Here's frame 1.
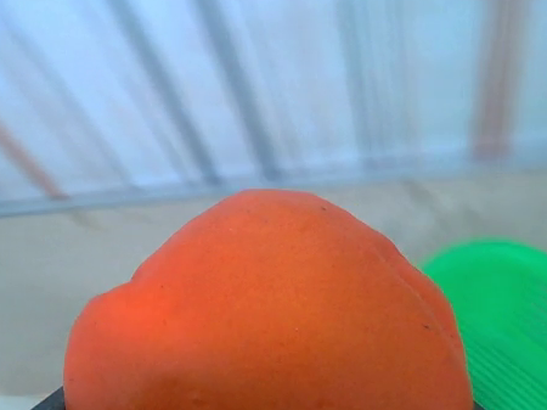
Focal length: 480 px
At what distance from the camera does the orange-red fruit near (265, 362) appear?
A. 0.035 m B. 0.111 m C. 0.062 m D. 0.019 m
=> C
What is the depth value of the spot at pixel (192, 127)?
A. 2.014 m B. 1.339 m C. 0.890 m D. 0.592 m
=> D
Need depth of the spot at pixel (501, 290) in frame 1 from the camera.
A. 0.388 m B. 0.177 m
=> A
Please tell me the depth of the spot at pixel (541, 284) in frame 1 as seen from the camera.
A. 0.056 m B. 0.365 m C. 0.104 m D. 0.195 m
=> B
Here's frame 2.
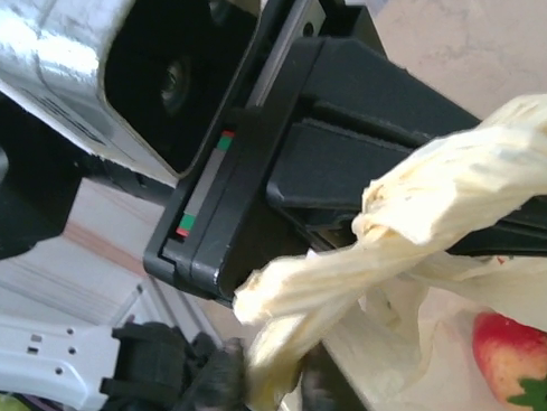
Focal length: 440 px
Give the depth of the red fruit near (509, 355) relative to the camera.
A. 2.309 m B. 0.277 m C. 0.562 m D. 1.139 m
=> B
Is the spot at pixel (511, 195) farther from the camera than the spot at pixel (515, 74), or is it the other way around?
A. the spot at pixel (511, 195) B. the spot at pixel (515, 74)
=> B
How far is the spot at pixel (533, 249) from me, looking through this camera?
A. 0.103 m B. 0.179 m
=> A
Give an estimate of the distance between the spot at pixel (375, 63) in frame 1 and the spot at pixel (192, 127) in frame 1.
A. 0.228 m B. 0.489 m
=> A
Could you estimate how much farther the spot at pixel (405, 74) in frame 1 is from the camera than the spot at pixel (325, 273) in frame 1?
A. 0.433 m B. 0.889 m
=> A
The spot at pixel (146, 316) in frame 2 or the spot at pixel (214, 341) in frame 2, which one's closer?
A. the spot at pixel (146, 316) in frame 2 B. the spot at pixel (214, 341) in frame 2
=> B
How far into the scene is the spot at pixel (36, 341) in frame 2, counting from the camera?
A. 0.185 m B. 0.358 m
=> B
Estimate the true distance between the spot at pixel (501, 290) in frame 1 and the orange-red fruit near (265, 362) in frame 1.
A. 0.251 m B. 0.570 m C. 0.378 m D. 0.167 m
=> C
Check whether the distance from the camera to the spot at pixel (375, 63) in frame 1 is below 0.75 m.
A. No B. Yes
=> B
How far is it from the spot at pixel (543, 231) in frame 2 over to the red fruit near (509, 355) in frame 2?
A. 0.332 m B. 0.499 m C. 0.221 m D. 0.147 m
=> C
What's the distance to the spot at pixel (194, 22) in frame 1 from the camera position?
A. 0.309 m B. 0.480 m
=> B
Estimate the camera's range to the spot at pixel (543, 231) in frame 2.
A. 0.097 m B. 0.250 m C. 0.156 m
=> A
